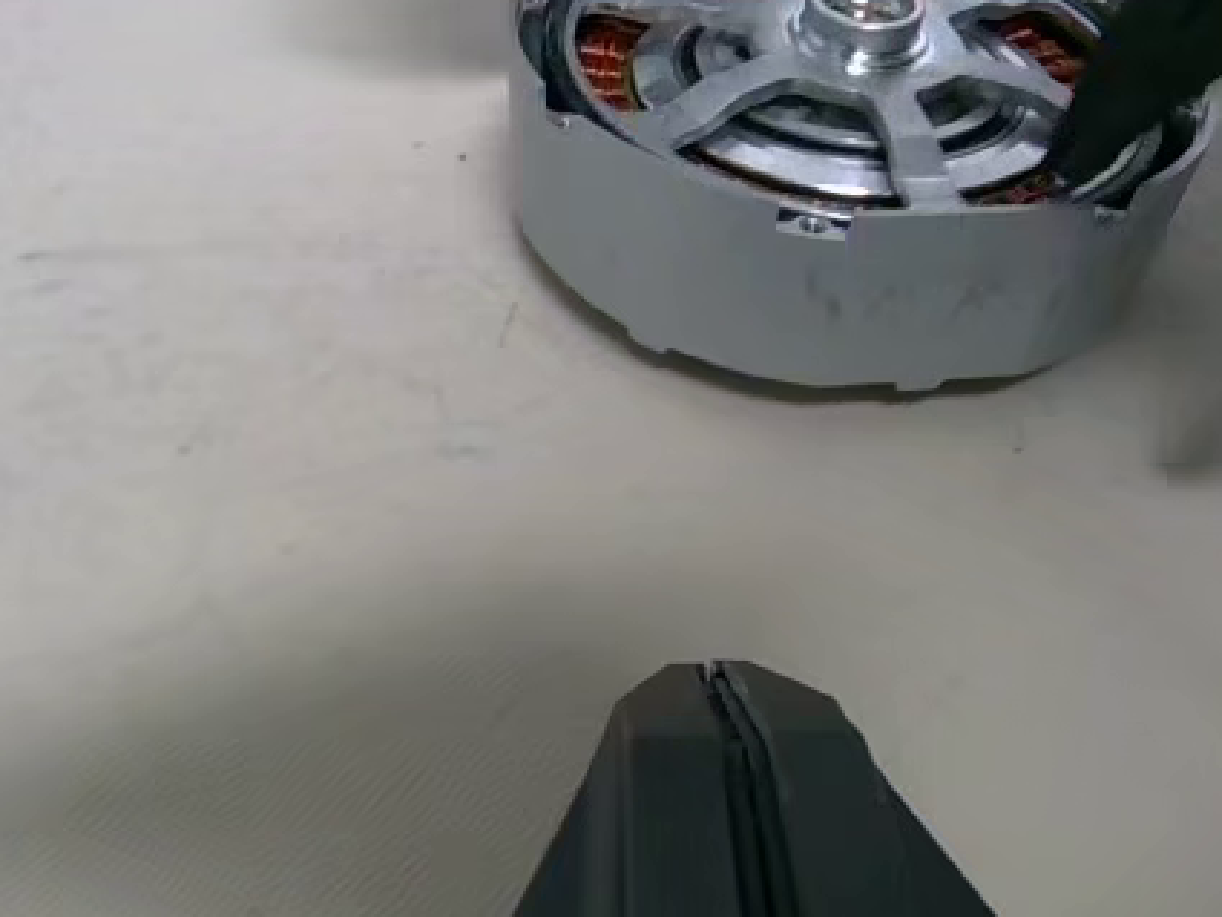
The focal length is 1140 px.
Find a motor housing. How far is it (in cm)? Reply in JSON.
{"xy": [818, 271], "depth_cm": 12.9}
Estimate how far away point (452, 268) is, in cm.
16.3
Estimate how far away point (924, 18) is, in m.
0.161
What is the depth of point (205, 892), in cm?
10.3
